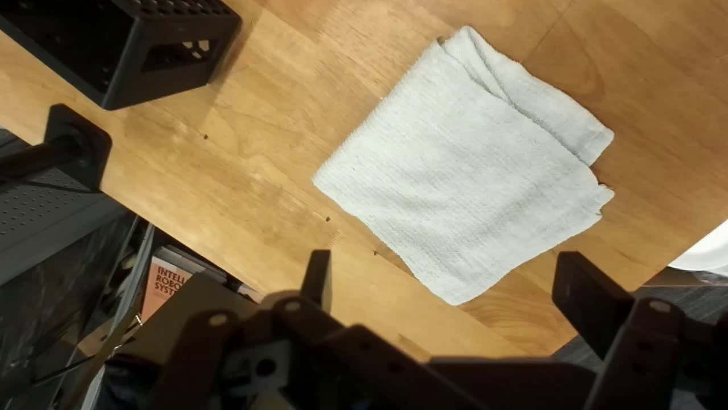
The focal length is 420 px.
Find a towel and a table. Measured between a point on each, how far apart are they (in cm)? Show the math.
Towel: pixel (466, 176), depth ~ 40.7 cm
Table: pixel (267, 143), depth ~ 44.0 cm
Difference in the image plane ~ 20.5 cm
Depth difference = 44.0 - 40.7 = 3.3 cm
Distance = sqrt(difference in the image plane**2 + depth difference**2) = sqrt(20.5**2 + 3.3**2) = 20.8 cm
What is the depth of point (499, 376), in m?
0.091
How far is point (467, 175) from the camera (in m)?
0.406
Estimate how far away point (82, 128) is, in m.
0.476
